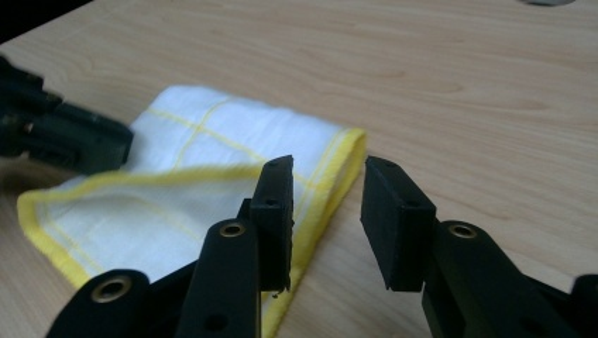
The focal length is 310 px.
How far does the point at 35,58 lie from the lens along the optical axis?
35.3 cm

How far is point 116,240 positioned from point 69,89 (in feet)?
0.708

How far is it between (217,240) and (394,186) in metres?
0.047

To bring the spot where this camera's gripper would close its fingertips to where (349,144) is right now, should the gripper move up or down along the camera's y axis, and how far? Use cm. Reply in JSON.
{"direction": "up", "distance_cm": 1.9}

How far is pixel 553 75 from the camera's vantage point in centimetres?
20.8

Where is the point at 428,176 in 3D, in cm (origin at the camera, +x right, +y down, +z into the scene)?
(7.2, 0.4, 17.0)

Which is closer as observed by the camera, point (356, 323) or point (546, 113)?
point (356, 323)

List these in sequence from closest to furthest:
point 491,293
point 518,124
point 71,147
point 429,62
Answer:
point 491,293 < point 71,147 < point 518,124 < point 429,62

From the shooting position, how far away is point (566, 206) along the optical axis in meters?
0.147

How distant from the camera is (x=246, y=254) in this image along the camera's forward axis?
2.45 inches

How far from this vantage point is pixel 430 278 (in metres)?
0.073

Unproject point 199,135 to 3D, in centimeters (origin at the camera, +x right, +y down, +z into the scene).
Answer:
(-5.7, -1.9, 17.7)

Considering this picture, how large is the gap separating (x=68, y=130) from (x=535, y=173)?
0.242m

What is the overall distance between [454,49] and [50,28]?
0.501 metres

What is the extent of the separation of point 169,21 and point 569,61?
0.390 meters

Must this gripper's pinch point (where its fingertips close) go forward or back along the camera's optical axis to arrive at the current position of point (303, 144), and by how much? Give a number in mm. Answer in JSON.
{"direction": "forward", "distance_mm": 47}

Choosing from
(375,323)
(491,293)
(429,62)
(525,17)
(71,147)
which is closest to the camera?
(491,293)

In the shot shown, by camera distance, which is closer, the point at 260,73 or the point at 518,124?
the point at 518,124

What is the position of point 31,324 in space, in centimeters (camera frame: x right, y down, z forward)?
(-12.8, 7.5, 14.7)

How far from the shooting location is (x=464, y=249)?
0.209 feet

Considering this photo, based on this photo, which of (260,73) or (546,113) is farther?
(260,73)

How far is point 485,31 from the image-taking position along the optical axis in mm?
255

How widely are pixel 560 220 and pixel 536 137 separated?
0.056m

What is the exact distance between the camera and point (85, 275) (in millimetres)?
149

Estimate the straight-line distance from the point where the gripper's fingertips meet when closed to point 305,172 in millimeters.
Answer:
39

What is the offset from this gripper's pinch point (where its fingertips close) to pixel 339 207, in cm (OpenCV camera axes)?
(1.3, 1.4, 5.2)

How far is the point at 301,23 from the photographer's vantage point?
1.027ft
